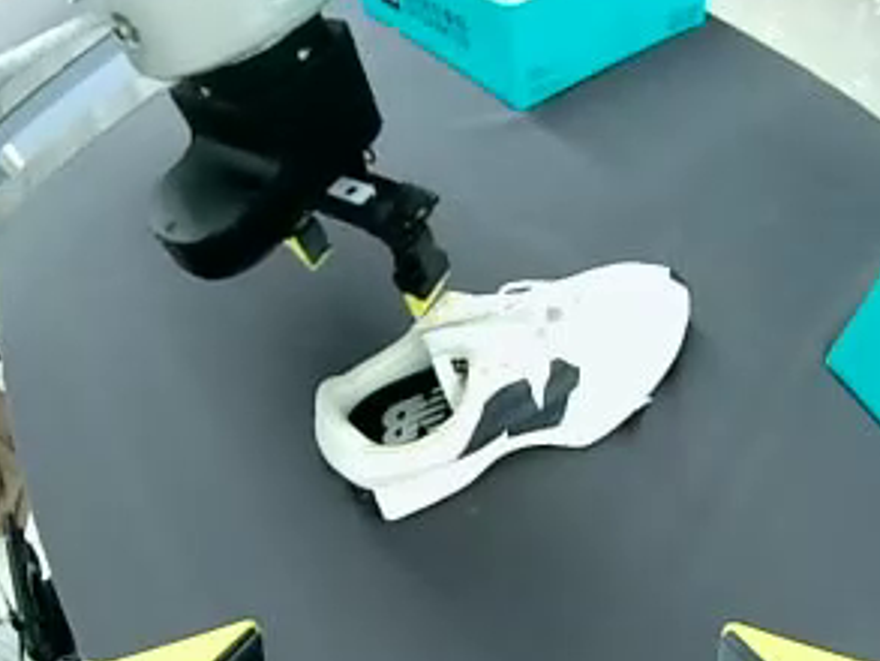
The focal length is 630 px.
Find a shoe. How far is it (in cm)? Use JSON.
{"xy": [509, 380], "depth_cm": 40.6}
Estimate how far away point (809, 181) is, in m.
0.541
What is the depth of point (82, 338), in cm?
58.7
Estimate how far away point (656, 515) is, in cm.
43.8
